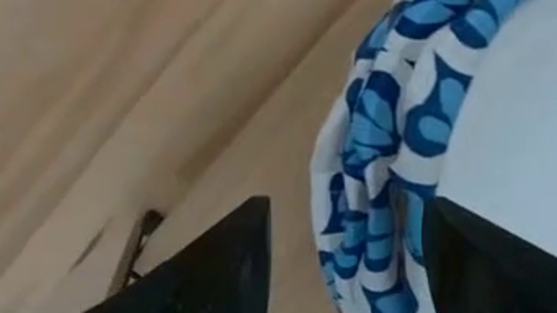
Point 361,90 is at a depth of thirteen centimetres.
The depth of point 147,70 minus the depth of point 374,193 comes out to nine centimetres.
The vector from point 361,90 to point 90,25 has a length of thirteen centimetres.
Seen from the camera, point 361,277 lies at a depth of fourteen centimetres.
